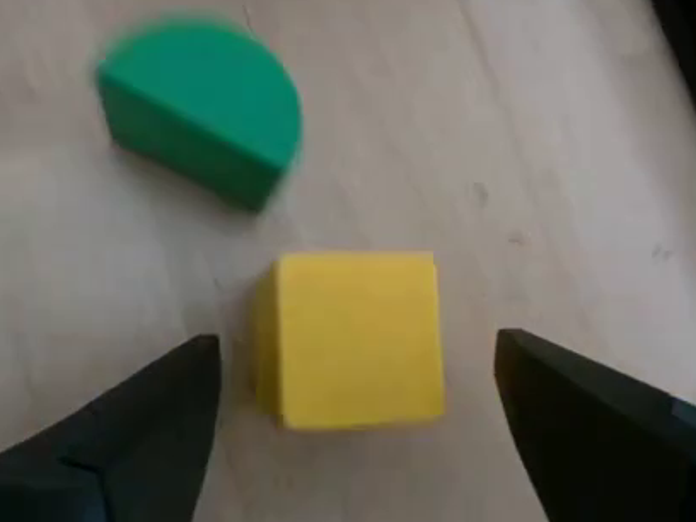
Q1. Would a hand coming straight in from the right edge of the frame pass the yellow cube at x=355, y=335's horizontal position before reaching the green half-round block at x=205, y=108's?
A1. yes

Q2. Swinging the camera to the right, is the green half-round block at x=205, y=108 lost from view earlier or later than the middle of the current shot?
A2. earlier

